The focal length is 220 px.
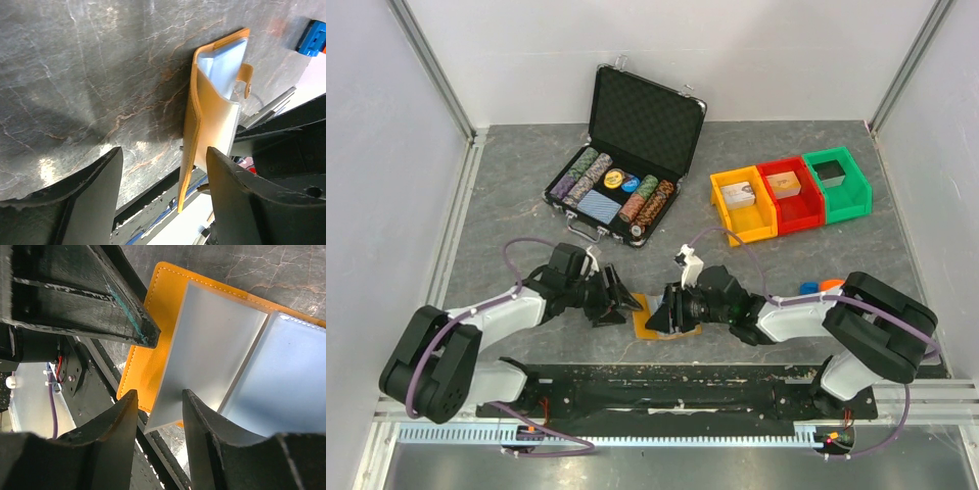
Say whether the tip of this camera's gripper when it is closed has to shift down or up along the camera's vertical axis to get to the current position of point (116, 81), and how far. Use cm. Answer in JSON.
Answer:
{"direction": "up", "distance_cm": 4.2}

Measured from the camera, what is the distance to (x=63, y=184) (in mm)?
84

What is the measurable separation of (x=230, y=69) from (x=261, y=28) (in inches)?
3.19

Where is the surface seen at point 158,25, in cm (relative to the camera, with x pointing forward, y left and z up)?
(12.8, 0.3, 5.6)

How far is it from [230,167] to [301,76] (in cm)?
71.1

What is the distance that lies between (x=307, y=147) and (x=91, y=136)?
0.561 ft

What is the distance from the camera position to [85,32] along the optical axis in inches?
3.87

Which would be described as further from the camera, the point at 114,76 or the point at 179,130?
the point at 179,130

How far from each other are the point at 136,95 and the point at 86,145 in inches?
1.75

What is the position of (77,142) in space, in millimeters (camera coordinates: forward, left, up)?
(129, 50, -11)

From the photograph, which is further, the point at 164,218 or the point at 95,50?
the point at 164,218

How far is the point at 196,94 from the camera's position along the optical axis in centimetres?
15.5

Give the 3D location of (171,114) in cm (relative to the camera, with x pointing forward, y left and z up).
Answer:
(19.2, -0.7, 0.7)

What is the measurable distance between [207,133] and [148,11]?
9.2 cm

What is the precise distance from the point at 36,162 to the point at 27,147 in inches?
0.45

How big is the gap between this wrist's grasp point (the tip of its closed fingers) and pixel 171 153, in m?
0.09

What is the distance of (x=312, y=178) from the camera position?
15.4 cm

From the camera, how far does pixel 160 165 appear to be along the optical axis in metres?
0.23

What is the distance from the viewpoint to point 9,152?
10.2 centimetres

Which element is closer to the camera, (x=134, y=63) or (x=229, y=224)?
(x=229, y=224)

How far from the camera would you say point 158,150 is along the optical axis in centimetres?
21.0

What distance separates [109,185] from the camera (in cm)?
10.9

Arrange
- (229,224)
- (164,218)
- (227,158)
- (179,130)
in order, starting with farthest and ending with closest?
(164,218), (179,130), (227,158), (229,224)

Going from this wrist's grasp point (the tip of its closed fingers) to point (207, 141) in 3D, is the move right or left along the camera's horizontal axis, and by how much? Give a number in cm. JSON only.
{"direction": "right", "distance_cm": 3.3}

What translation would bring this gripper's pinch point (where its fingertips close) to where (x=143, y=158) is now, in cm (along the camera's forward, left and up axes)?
(4.8, 1.9, -1.4)

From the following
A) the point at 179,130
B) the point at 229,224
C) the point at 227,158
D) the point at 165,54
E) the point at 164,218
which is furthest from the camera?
the point at 164,218

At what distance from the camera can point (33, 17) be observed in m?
0.08
